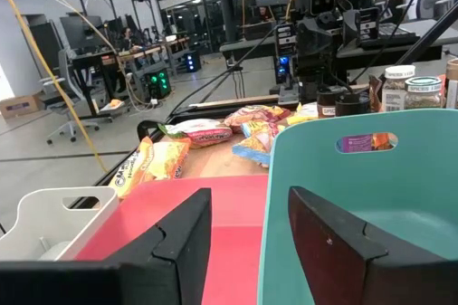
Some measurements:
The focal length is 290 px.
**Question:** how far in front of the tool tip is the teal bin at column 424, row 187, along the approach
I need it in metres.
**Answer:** About 0.17 metres along the axis.

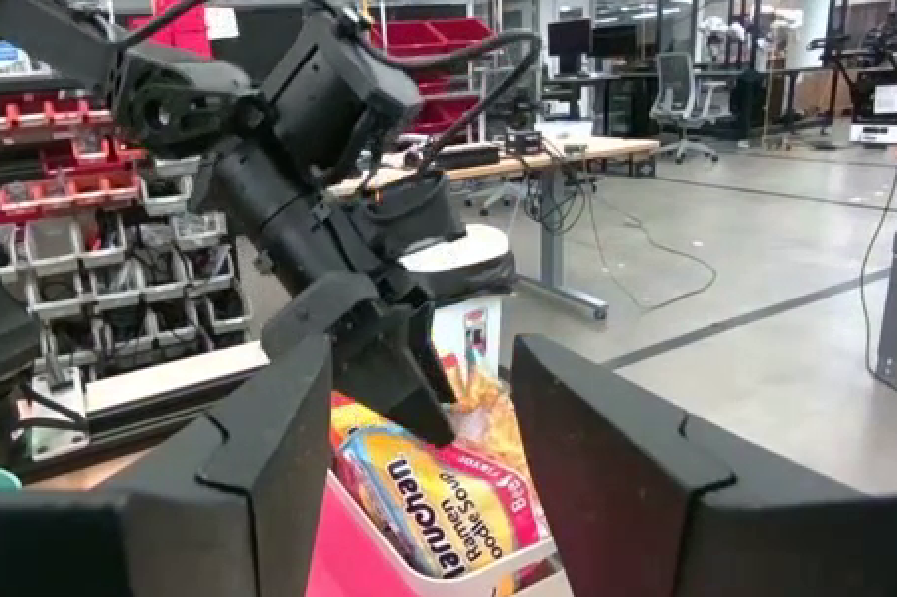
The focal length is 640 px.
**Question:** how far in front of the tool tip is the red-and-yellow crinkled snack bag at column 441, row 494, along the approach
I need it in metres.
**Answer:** About 0.19 metres along the axis.

